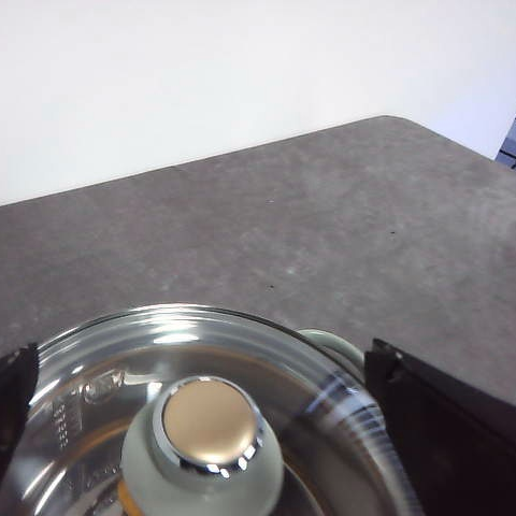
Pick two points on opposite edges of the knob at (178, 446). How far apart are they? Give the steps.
True size ≈ 6.8 cm
Edges: (124, 446), (277, 446)
Size in the image = 277 - 124 = 153 px
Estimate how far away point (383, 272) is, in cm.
60.2
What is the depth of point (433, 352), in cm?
50.5
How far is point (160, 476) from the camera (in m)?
0.204
